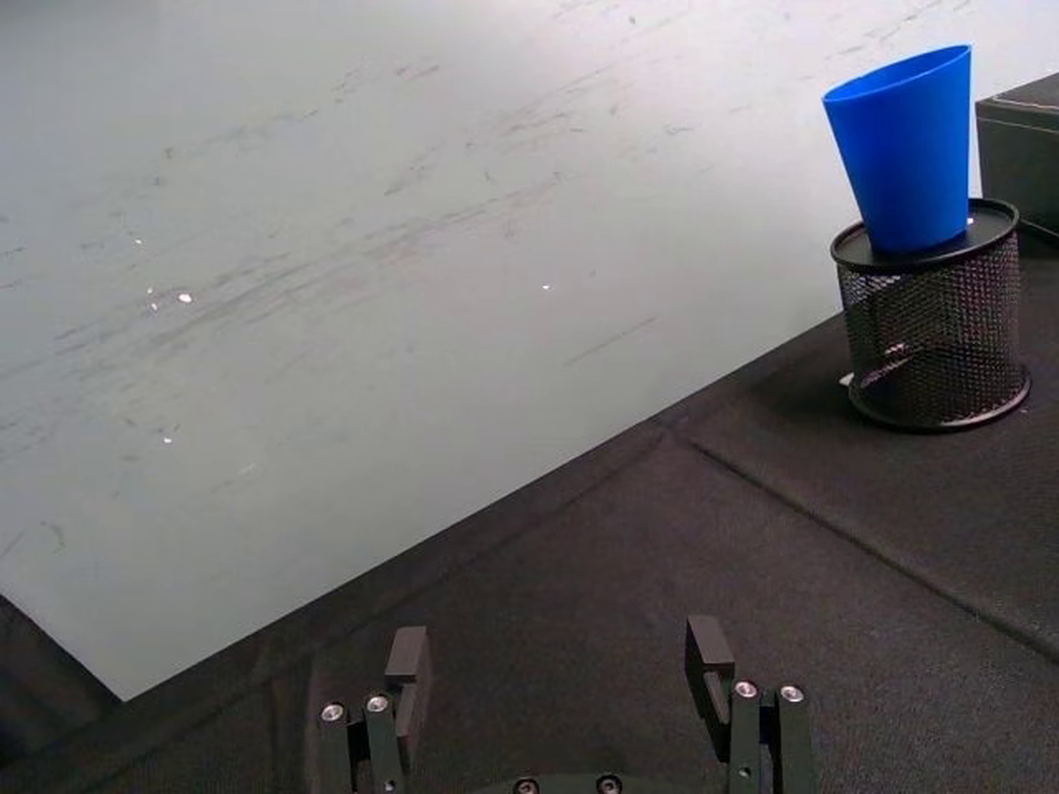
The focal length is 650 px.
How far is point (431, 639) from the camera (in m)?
0.354
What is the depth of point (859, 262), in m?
0.335
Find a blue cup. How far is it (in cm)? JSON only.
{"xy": [909, 148], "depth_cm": 29.9}
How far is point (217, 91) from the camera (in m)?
0.561
